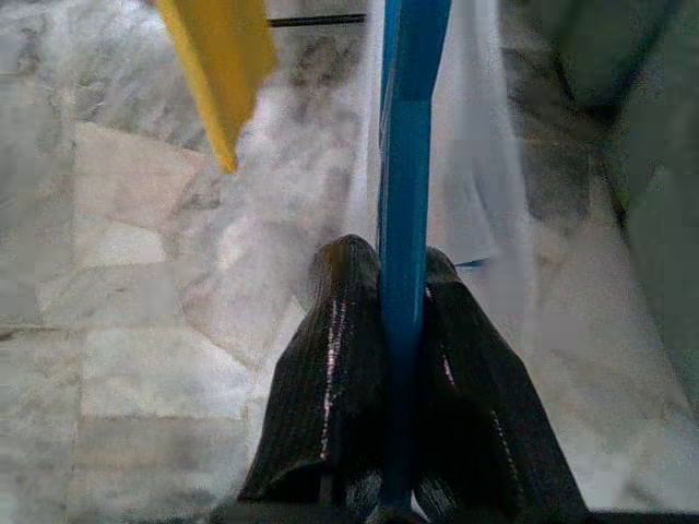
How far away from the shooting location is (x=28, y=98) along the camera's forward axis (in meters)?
1.04

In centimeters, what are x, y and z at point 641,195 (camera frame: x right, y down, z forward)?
(51.1, -11.0, 77.4)

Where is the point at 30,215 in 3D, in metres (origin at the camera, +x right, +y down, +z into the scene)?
(-0.651, -0.087, 0.889)

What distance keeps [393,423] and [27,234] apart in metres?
1.03

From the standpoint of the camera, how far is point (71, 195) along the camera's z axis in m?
0.91

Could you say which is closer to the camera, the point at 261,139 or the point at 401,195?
the point at 401,195

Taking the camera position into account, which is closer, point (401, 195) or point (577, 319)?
point (401, 195)

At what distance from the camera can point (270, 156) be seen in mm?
940

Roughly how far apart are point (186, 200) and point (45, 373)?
0.39 metres

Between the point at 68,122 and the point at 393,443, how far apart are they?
1187 millimetres

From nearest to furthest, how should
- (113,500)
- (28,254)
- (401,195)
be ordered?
1. (401,195)
2. (113,500)
3. (28,254)

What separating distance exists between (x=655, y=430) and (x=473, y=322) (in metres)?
0.82

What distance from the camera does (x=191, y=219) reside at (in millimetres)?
874

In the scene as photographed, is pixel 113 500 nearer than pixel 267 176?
Yes

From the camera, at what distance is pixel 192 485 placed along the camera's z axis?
0.66 metres

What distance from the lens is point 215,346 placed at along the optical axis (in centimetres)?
75.9

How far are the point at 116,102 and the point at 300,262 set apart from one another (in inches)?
24.60

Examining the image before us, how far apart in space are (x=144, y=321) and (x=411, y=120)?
0.82 meters

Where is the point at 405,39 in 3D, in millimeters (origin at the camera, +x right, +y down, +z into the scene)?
(8, -31, 63)

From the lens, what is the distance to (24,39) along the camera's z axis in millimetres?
1139

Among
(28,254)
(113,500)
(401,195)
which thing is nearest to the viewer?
(401,195)

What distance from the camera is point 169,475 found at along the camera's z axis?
670 millimetres

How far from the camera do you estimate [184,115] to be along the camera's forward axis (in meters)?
1.00
